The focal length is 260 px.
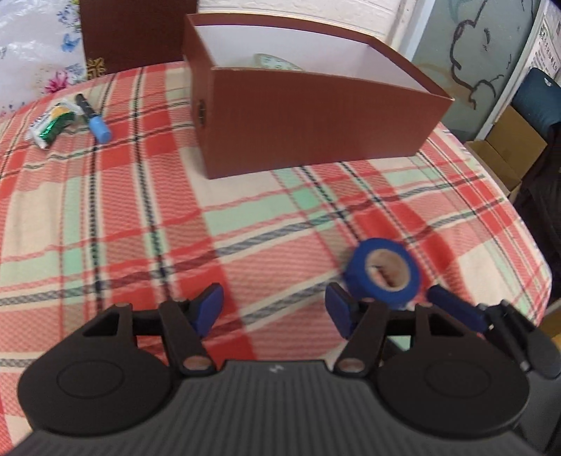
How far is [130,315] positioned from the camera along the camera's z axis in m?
0.08

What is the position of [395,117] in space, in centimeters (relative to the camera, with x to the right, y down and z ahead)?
(12.3, -11.0, 22.8)

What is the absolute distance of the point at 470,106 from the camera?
83.0cm

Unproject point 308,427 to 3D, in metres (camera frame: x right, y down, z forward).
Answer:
(0.007, 0.040, 0.041)

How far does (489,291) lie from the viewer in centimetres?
18.8

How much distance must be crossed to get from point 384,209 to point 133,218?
0.22m

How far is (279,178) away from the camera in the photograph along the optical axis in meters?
0.24

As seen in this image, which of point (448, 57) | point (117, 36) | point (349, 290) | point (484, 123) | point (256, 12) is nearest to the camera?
point (349, 290)

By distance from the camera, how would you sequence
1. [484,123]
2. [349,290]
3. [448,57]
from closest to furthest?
[349,290] < [448,57] < [484,123]

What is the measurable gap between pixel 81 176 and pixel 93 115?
94 millimetres

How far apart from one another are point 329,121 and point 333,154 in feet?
0.17

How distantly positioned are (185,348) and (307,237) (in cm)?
14.5

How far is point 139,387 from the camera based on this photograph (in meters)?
0.05

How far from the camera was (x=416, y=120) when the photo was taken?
0.24 meters

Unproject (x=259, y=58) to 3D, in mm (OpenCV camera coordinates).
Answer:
(-16, -192, 255)

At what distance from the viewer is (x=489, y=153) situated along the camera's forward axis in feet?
3.27

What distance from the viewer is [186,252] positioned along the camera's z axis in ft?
0.58

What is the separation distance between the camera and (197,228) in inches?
7.44

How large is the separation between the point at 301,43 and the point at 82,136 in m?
0.31

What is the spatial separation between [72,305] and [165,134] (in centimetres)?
19.0

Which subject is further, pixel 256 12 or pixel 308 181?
pixel 256 12

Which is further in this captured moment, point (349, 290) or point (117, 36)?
point (117, 36)

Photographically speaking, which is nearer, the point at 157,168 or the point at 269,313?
the point at 269,313
